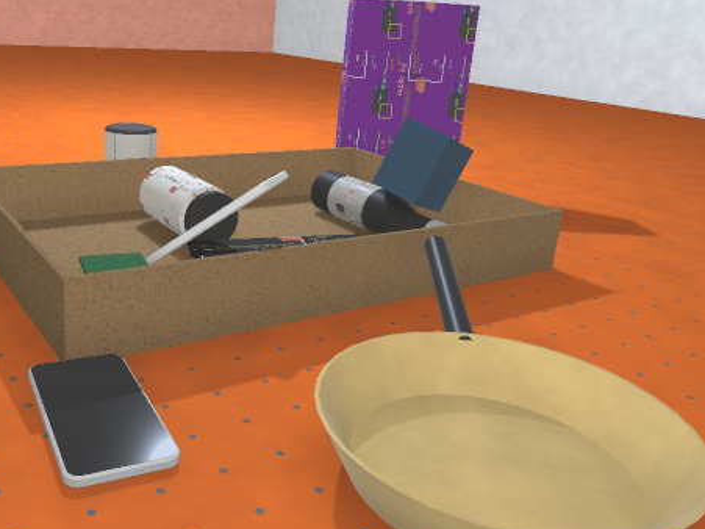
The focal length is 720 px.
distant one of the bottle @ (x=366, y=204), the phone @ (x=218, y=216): the bottle
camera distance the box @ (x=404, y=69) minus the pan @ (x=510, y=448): 65 cm
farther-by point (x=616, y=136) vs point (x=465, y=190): 113 cm
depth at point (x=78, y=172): 90 cm
